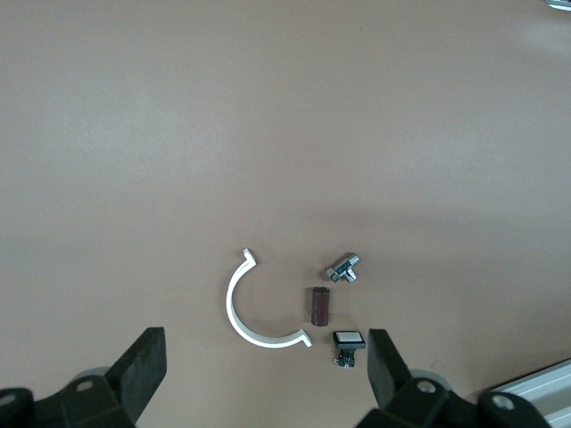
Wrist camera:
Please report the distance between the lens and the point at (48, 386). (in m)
0.582 m from the camera.

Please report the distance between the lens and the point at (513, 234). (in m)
0.620 m from the camera.

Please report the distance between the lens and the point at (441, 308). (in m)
0.627 m from the camera.

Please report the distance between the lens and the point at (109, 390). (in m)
0.110 m from the camera.

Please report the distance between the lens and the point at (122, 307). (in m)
0.575 m from the camera.

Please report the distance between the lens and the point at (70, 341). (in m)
0.575 m from the camera.

